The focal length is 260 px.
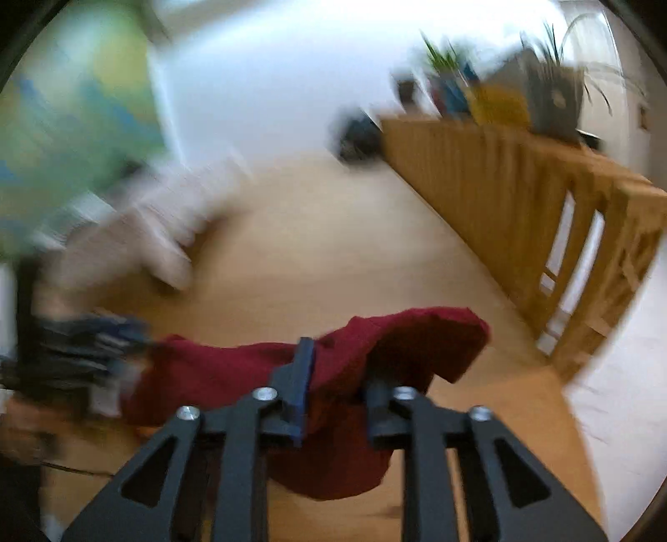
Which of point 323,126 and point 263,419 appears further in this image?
point 323,126

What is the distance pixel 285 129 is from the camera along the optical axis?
150.5cm

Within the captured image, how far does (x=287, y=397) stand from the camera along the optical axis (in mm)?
76

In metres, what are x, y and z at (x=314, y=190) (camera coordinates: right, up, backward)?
(-0.074, 0.317, -0.910)

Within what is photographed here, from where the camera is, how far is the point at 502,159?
325 millimetres

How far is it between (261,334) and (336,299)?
145mm

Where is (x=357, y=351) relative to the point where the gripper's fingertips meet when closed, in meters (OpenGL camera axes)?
(0.007, 0.011, 0.043)

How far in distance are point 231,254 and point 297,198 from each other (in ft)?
1.135

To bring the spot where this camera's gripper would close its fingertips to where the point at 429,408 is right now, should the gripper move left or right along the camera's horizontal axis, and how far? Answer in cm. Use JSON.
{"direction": "right", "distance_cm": 2.8}

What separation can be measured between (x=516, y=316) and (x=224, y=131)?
6.165ft

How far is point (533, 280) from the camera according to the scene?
31.3 centimetres

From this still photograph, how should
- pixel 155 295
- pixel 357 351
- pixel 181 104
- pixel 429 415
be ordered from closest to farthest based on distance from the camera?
pixel 429 415, pixel 357 351, pixel 155 295, pixel 181 104

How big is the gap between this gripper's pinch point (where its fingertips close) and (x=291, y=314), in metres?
0.326

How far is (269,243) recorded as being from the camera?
25.81 inches

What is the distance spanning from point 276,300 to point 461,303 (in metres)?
0.335

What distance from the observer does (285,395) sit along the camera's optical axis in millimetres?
78

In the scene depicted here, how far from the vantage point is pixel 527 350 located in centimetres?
29.6

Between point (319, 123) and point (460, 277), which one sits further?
point (319, 123)

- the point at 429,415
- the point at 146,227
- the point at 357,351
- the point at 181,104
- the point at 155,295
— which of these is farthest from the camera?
the point at 181,104

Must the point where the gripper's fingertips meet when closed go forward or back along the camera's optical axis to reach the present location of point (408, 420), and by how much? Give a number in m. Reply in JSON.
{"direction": "back", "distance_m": 0.060}

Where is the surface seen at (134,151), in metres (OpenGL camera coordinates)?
(-1.211, 0.759, -1.068)

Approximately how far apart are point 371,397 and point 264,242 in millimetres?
631

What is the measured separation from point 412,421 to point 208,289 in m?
0.570

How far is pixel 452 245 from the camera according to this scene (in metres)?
0.524

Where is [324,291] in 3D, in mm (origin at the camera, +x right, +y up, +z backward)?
(-17, -26, -476)

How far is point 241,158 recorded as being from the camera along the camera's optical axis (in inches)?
63.14
